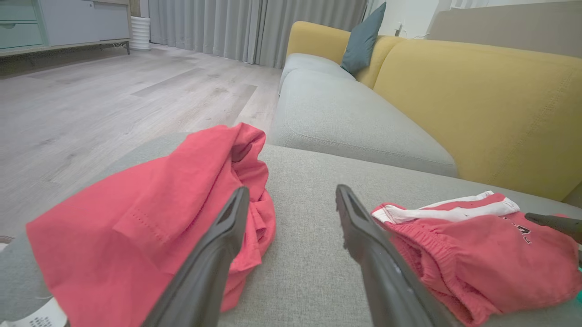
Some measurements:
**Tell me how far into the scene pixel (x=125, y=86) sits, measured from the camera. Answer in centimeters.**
Roughly 156.2 centimeters from the viewpoint.

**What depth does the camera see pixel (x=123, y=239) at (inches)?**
6.4 inches, roughly.

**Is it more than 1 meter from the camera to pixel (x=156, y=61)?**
yes

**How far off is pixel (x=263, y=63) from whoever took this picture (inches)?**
134.2 inches, roughly.

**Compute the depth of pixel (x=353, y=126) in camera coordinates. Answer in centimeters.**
The depth is 65.6 centimeters.

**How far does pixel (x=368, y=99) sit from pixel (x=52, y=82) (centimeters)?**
I get 195.6 centimeters.

